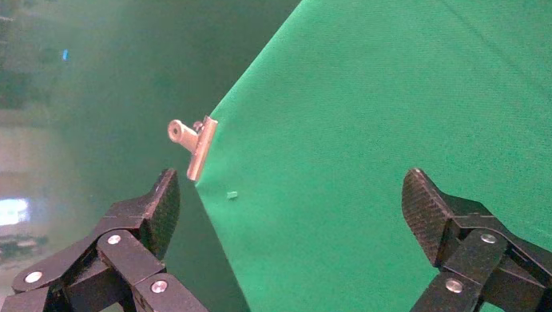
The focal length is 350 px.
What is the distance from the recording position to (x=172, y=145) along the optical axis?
0.42 m

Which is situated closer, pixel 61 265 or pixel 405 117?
pixel 61 265

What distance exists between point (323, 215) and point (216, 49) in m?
0.21

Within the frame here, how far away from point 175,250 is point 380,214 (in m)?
0.28

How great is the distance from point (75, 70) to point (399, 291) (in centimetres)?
61.8

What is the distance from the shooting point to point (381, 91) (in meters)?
0.25

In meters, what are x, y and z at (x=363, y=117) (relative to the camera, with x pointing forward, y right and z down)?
(0.264, 0.066, -0.029)

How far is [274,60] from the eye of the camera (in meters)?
0.32

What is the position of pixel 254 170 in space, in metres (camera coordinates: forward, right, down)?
(0.338, -0.021, 0.014)

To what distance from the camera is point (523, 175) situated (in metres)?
0.20

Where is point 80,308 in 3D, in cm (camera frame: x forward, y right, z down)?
(9.6, -5.6, 4.3)

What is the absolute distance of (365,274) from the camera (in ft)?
0.87

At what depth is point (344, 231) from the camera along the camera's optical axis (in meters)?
0.28

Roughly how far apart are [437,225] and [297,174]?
0.18 m

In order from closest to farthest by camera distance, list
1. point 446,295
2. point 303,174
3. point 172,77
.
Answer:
point 446,295 < point 303,174 < point 172,77

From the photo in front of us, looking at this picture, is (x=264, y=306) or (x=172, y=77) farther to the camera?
(x=172, y=77)

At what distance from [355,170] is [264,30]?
157 millimetres

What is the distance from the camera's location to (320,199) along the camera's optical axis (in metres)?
0.29

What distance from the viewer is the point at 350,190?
27.3 centimetres

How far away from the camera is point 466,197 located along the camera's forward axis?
0.22m

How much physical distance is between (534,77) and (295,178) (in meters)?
0.18

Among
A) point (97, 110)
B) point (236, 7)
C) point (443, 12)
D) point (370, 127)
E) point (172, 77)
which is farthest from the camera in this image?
point (97, 110)

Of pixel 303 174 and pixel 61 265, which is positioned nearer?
pixel 61 265
